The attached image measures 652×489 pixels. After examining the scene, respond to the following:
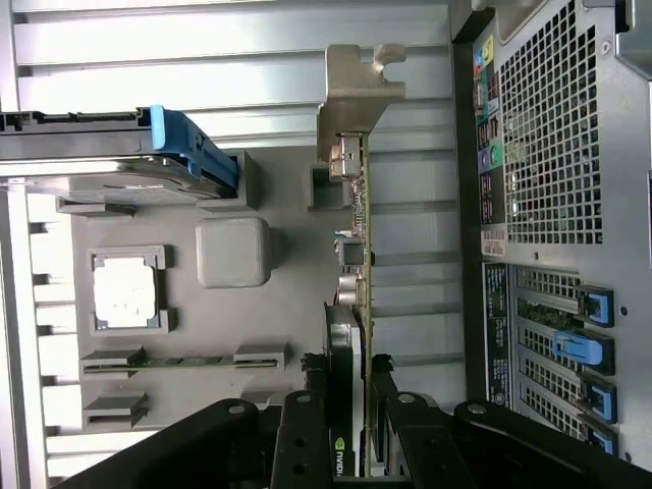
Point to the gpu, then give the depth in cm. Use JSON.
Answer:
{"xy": [360, 255], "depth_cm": 15.3}

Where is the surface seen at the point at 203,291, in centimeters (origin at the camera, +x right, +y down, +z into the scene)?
(-9.2, 3.2, 30.4)

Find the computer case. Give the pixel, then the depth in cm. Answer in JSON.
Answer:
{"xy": [550, 133], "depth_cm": 20.1}

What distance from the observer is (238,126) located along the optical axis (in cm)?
30.9

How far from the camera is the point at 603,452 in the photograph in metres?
0.083

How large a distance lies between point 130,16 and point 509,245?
1.065 ft

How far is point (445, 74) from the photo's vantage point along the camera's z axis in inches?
12.03

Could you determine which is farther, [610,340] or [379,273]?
[379,273]

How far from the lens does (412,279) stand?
1.021 feet

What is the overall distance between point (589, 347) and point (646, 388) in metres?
0.026

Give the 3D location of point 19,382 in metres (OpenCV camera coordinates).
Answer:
(-0.240, 0.105, 0.312)

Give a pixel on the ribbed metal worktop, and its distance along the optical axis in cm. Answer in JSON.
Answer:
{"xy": [203, 61], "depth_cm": 30.7}

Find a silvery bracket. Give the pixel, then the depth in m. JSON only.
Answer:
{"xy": [357, 88], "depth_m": 0.118}

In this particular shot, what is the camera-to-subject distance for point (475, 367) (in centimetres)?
29.7

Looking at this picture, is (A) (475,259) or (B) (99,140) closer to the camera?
(B) (99,140)

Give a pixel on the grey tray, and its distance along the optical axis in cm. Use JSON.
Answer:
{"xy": [285, 305], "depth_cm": 30.6}

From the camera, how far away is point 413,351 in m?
0.313

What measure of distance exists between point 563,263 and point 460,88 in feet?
0.511

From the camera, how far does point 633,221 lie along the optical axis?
0.151 metres

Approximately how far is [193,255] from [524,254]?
228 millimetres

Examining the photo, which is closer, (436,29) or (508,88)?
(508,88)

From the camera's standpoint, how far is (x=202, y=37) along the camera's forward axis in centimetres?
30.7
